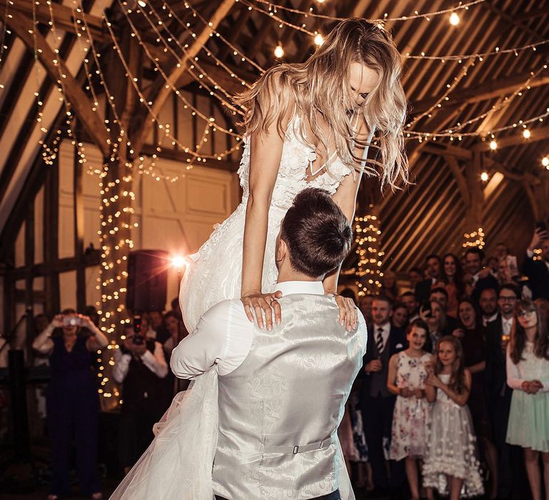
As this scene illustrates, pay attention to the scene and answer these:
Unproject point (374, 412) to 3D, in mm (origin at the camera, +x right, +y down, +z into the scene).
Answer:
(736, 1201, 5363)

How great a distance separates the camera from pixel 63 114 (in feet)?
33.8

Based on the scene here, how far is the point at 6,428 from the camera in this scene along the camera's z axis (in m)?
7.91

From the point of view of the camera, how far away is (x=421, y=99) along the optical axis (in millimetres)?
11328

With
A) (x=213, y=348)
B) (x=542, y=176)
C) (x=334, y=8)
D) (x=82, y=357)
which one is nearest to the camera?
(x=213, y=348)

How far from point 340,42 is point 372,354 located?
402 centimetres

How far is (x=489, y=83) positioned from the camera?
34.9 feet

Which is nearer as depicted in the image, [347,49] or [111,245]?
[347,49]

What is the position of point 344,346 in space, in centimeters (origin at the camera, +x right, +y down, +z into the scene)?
(16, 22, 166)

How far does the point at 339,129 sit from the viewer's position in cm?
175

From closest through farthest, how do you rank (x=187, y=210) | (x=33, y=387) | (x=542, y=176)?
(x=33, y=387) → (x=187, y=210) → (x=542, y=176)

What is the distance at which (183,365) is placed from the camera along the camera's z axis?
161cm

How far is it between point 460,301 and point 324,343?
5.19 m

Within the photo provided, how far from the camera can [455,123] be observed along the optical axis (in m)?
12.9

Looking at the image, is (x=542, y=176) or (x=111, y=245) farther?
(x=542, y=176)

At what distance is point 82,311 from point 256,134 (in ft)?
30.7

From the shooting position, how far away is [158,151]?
1118 centimetres

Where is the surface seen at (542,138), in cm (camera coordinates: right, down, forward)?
(472, -197, 1282)

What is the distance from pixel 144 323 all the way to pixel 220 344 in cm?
656

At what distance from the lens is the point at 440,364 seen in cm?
490

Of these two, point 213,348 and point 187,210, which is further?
point 187,210

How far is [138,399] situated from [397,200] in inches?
324

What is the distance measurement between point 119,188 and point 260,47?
129 inches
